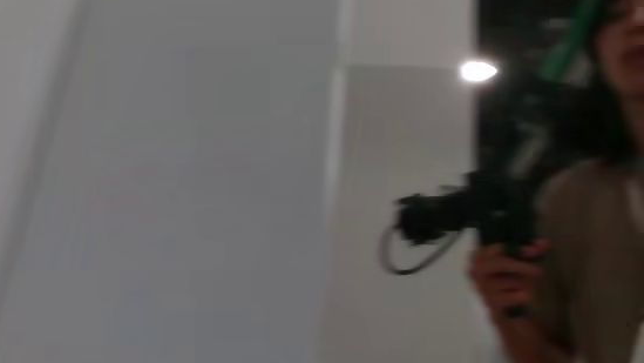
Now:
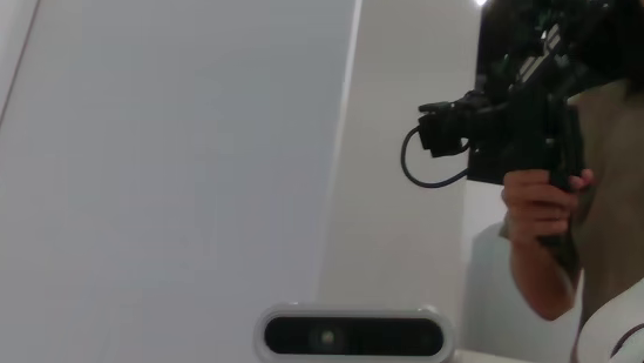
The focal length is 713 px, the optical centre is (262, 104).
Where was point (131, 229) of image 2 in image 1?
[143, 354]
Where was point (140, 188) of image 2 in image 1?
[148, 313]
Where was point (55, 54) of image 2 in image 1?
[62, 192]
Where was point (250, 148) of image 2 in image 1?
[248, 263]
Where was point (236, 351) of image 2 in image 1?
out of view
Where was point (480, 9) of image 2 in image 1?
[469, 91]
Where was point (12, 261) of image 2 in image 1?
out of view
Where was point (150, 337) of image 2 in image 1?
out of view
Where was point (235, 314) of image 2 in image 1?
out of view
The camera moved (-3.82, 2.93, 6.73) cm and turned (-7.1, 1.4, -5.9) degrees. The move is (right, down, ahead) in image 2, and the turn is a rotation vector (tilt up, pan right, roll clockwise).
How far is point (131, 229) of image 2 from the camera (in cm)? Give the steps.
Match in image 1: (143, 354)
Lens distortion: small
Without the rotation = (143, 354) rotated by (7.1, -1.4, 5.9) degrees = (109, 246)
Parallax in x = 109 - 131 = -22 px
Pixels from centre = 109 - 262 = -153 px
Depth = (focal length · move right - pixels from centre · move ahead) / parallax = (713 · (-3.82) - (-153) · 6.73) / (-22) = (-2723.66 - (-1029.69)) / (-22) = -1693.97 / (-22) = 77.0 cm
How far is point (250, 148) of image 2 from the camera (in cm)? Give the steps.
Match in image 1: (248, 263)
Lens distortion: small
Without the rotation = (248, 263) rotated by (7.1, -1.4, 5.9) degrees = (220, 169)
Parallax in x = 220 - 250 = -30 px
Pixels from centre = 220 - 262 = -42 px
Depth = (focal length · move right - pixels from centre · move ahead) / parallax = (713 · (-3.82) - (-42) · 6.73) / (-30) = (-2723.66 - (-282.66)) / (-30) = -2441 / (-30) = 81.4 cm
